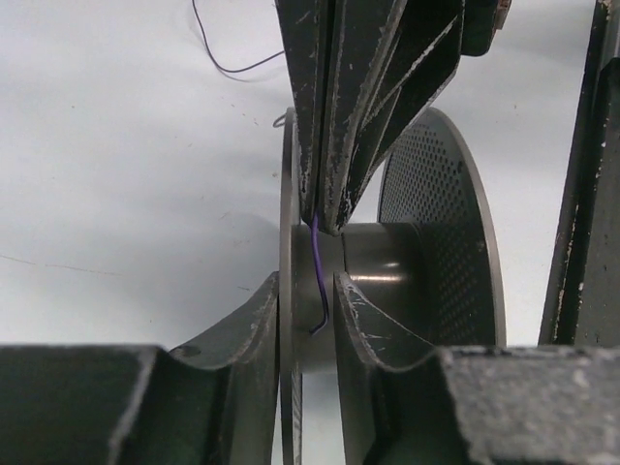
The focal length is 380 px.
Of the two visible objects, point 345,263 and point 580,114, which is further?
point 580,114

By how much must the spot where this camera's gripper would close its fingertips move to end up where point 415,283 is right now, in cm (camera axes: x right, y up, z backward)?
(4.8, -0.6, -2.2)

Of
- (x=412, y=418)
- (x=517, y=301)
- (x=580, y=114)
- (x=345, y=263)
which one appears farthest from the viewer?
(x=580, y=114)

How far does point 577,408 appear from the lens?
0.102 ft

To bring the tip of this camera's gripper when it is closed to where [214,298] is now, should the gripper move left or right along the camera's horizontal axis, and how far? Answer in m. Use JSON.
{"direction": "left", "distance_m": 0.080}

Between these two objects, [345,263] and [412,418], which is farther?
[345,263]

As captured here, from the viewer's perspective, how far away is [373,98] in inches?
4.52

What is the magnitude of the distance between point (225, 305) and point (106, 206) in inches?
5.75

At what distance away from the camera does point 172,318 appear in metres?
0.311

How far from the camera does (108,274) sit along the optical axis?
324 millimetres

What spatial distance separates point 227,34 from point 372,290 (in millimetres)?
344

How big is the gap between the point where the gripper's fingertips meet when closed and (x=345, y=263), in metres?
0.029

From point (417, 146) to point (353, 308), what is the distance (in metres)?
0.102

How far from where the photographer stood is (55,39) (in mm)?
405

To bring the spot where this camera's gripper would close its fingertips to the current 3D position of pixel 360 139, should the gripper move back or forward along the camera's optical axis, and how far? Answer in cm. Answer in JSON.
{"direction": "back", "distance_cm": 2.8}

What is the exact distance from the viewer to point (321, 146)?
0.116 metres

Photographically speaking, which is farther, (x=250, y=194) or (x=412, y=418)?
(x=250, y=194)

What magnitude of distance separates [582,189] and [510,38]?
0.561ft

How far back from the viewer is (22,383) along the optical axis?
1.29 inches

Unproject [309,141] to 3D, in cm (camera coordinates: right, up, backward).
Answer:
(-0.1, 2.7, -11.5)

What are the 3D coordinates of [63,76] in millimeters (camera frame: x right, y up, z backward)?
(-257, 158, -389)

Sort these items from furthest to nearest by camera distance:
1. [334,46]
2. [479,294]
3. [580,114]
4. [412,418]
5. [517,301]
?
[580,114] > [517,301] > [479,294] > [334,46] > [412,418]

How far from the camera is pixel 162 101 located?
375 millimetres

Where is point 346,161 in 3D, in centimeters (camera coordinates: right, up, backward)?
(1.0, 2.1, -11.5)

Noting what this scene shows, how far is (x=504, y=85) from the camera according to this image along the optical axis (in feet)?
1.203

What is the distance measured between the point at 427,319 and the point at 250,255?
19.0 cm
